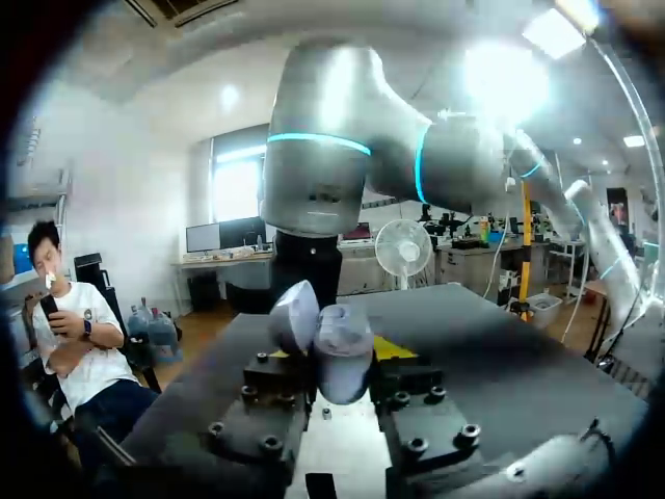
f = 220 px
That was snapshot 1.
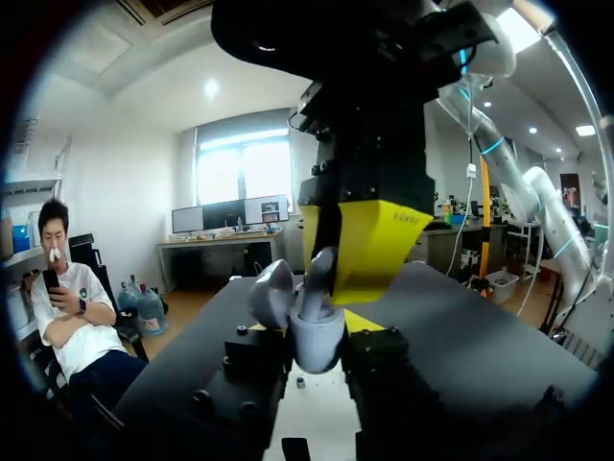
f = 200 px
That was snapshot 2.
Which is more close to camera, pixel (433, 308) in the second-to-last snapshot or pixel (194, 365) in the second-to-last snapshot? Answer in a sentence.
Pixel (194, 365) in the second-to-last snapshot is nearer the lens.
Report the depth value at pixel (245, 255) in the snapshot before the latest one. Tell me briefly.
2.18 m from the camera.
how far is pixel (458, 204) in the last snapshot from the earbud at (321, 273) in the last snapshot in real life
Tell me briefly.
Estimated: 2.82 m.
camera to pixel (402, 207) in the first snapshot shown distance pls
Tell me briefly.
2.85 m or so.
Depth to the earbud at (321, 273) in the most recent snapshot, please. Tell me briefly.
0.07 m.
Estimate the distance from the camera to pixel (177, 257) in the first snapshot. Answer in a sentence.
I'd say 2.30 m.
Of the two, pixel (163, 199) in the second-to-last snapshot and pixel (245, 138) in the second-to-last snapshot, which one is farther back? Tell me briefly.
Pixel (245, 138) in the second-to-last snapshot.
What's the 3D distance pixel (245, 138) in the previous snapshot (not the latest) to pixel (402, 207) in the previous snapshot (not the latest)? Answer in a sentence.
That's roughly 2.49 m.
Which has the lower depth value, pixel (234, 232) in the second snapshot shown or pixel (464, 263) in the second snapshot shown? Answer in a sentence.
Pixel (464, 263) in the second snapshot shown is the nearer one.
